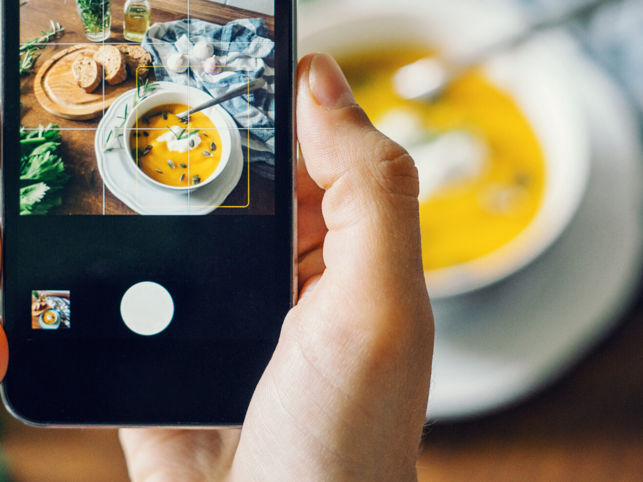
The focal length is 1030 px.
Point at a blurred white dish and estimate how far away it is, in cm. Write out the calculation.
Position in the image: (554, 283)
Edge pixels: (469, 415), (636, 121)
Size in the image = √((636 − 469)² + (415 − 121)²) = 338 px
True size ≈ 15.4 cm
Distance = focal length × true size / size in the image = 1030 × 15.4 / 338 = 46.9 cm
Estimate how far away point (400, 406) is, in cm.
34.7
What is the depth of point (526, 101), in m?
0.496
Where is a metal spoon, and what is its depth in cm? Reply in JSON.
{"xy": [449, 71], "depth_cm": 49.6}
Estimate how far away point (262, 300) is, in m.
0.360
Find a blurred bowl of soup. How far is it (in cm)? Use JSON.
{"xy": [470, 128], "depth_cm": 50.7}
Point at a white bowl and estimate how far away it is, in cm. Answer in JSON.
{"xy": [507, 72], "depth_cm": 50.2}
